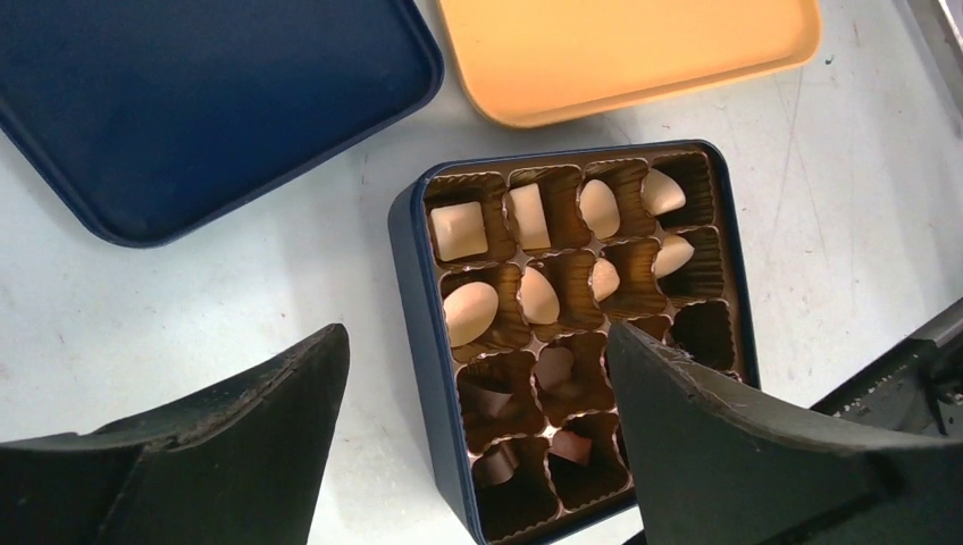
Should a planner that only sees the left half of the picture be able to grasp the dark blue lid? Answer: Yes.
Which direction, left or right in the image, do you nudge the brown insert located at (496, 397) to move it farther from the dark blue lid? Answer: Right.
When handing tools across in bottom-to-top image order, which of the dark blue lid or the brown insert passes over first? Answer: The brown insert.
